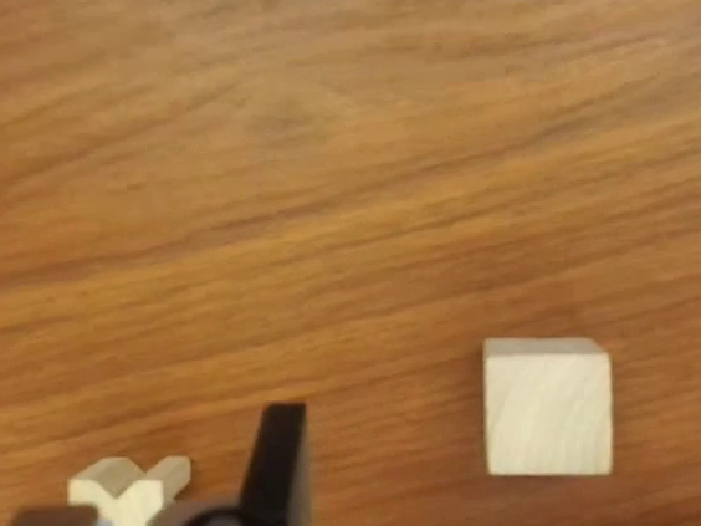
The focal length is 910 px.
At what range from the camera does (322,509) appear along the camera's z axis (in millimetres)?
242

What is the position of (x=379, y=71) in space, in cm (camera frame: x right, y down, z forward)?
(0.8, -4.8, 23.6)

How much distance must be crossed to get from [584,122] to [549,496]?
97 mm

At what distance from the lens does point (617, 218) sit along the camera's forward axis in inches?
9.02

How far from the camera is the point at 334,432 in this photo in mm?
241

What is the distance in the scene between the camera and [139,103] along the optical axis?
24.6cm

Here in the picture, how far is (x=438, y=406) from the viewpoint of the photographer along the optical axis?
0.237 metres

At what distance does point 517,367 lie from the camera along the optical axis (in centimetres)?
20.8

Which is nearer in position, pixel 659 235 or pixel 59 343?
pixel 659 235

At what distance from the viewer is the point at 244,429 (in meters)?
0.245

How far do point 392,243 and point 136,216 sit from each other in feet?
0.224

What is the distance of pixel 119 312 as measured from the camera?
249mm

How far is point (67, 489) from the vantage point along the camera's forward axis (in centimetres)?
25.3

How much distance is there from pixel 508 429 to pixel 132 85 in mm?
131

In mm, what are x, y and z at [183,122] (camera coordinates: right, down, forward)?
(-43, -36, 244)

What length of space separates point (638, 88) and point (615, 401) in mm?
79

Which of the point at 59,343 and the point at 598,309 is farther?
the point at 59,343

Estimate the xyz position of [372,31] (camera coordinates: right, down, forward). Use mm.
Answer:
(6, -58, 236)

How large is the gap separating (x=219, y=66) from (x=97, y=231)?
0.054 meters

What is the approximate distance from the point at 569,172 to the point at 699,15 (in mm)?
49
